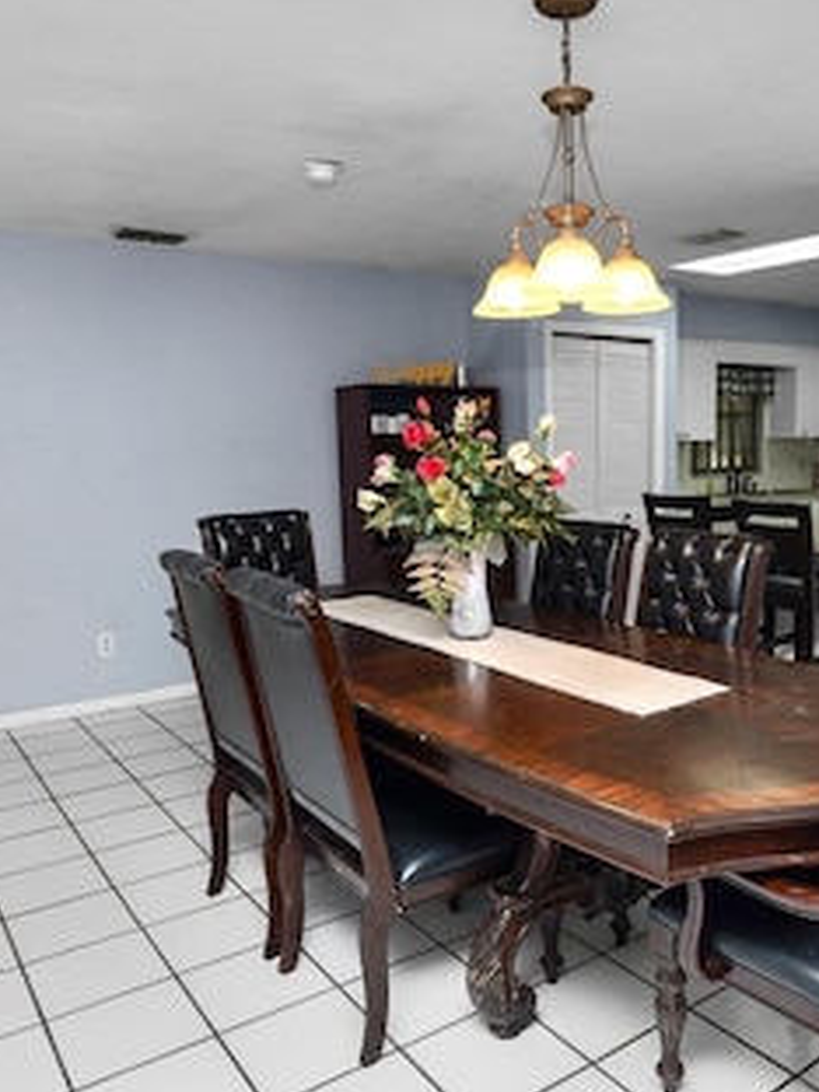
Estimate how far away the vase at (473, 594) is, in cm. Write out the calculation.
Edges: (471, 550), (471, 640)
Real size: about 25.2 cm
Apparent size = 640 - 550 = 90 px
Focal length: about 970 px
Depth = focal length * real size / apparent size = 970 * 25.2 / 90 = 271.6 cm
